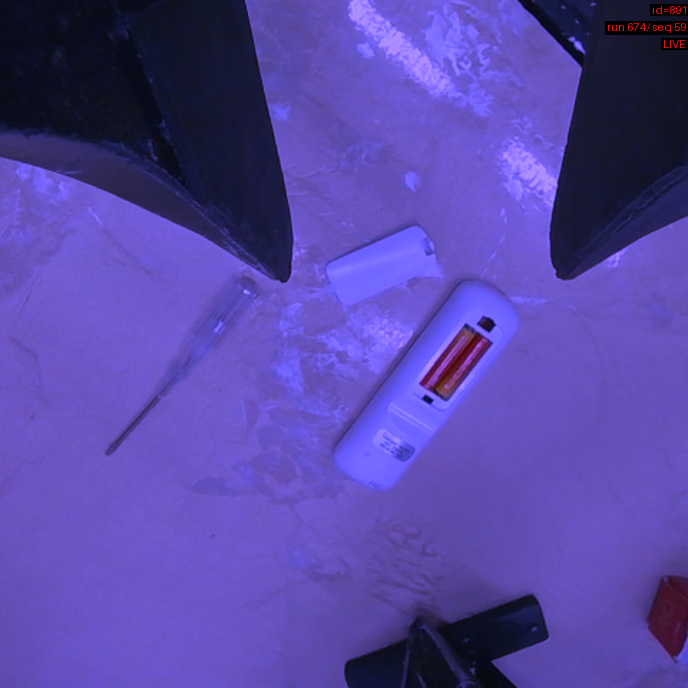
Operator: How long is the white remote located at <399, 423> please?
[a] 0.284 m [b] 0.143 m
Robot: [b]
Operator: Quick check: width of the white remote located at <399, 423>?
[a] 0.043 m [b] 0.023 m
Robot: [a]
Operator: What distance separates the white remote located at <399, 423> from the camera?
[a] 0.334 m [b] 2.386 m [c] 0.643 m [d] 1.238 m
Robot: [a]
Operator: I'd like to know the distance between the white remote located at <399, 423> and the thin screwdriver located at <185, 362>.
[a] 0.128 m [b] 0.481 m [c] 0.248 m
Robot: [a]
